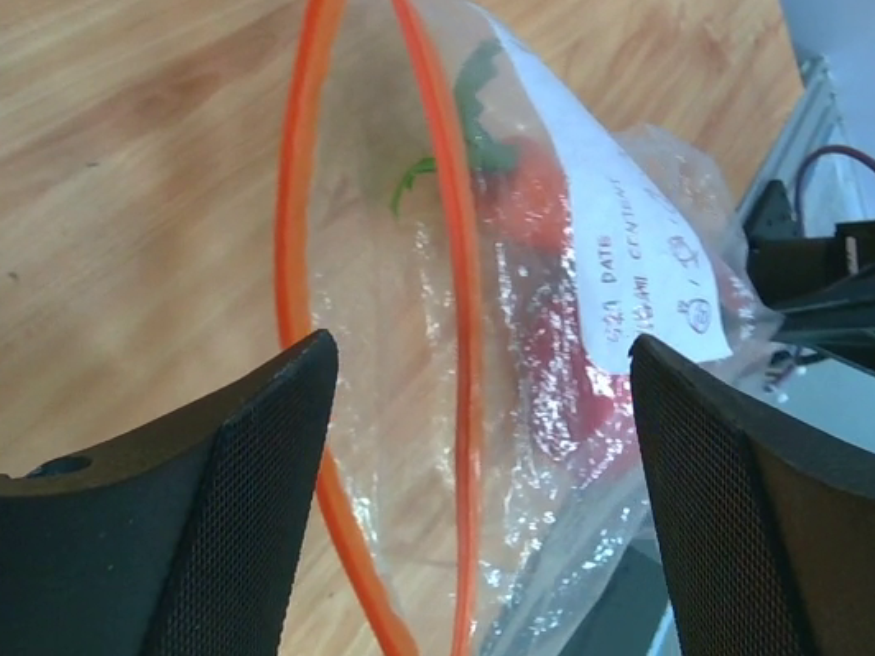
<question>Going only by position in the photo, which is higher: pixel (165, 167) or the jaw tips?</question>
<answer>Pixel (165, 167).</answer>
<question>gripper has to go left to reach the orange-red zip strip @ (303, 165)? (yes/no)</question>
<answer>yes</answer>
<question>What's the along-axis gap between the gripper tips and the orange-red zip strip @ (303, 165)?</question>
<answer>Roughly 100 mm.</answer>
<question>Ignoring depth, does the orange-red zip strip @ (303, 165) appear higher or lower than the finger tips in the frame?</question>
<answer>Higher.</answer>
